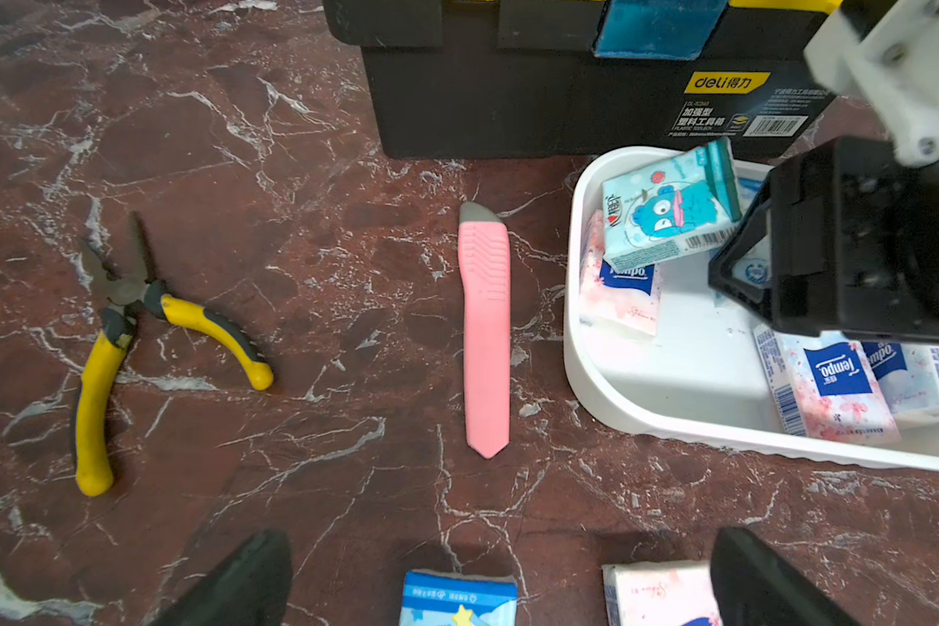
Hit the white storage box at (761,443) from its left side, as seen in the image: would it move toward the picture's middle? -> no
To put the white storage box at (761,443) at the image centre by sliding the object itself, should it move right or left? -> left
